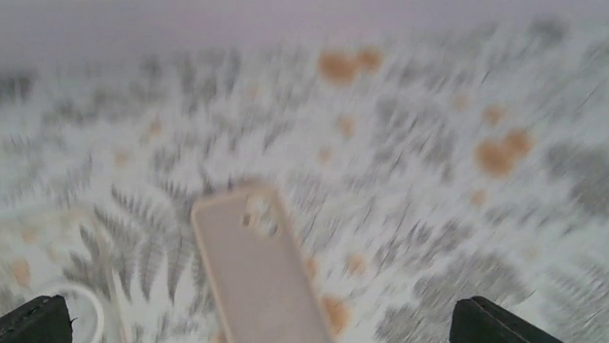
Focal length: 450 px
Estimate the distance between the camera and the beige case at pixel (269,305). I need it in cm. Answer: About 33.8cm
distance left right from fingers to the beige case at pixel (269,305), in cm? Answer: Right: 0.7cm
